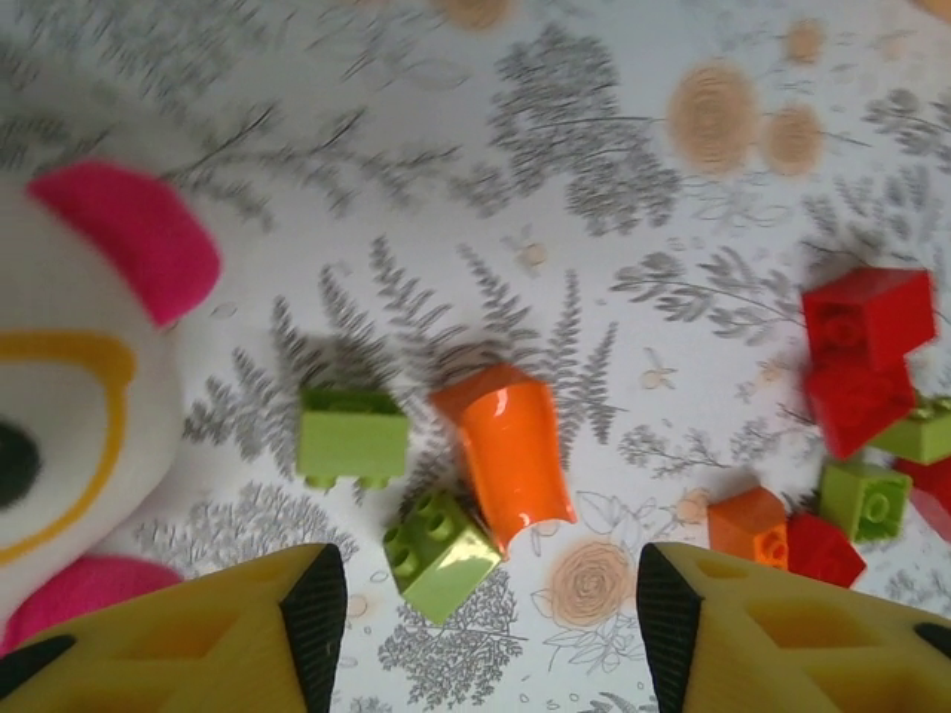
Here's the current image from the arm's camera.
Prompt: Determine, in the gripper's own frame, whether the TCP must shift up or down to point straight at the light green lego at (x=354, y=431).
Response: Go down.

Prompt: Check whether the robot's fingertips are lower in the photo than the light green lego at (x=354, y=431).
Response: Yes.

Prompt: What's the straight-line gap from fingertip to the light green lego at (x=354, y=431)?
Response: Around 8 centimetres, I'd say.

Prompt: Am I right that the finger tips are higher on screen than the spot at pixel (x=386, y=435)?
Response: No.

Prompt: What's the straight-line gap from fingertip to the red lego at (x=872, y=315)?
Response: Around 21 centimetres, I'd say.

